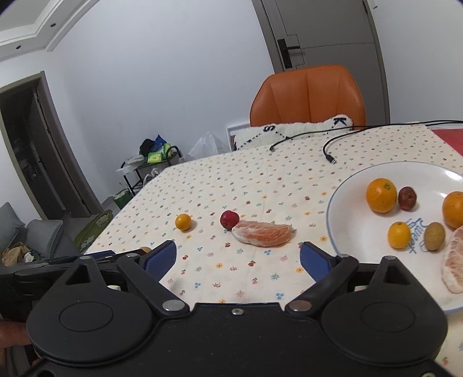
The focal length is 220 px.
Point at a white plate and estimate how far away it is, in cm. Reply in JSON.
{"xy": [357, 232], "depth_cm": 19.6}
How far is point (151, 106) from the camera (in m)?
1.780
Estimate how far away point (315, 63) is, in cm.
133.5
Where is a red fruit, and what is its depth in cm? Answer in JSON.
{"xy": [229, 219], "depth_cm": 27.3}
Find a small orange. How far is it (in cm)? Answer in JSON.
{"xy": [381, 192], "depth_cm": 19.5}
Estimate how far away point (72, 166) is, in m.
2.088
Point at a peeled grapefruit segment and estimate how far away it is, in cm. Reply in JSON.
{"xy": [264, 235], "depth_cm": 22.8}
